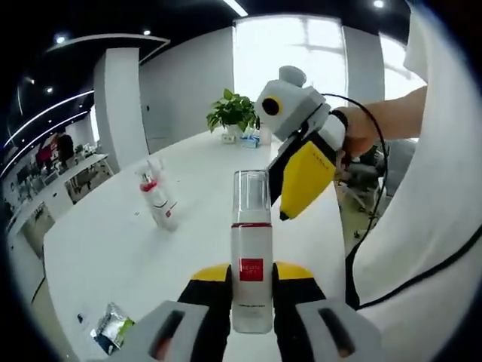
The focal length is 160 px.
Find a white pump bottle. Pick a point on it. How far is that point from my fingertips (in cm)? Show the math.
Where the fingertips would meet: pixel (245, 252), depth ≈ 12.4 cm
White pump bottle: pixel (251, 241), depth ≈ 9.8 cm
Ahead = object depth − fingertip depth = 9.8 − 12.4 = -2.6 cm
Right of the fingertips ≈ 0.4 cm
Down from the fingertips ≈ -1.8 cm
Total distance = √(ahead² + right² + down²) = √((-2.6)² + 0.4² + (-1.8)²) = 3.2 cm
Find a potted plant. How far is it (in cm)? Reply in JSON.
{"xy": [235, 115], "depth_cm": 93.8}
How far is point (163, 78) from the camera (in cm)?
223.6
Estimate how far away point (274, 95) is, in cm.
15.2
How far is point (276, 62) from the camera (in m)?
1.77
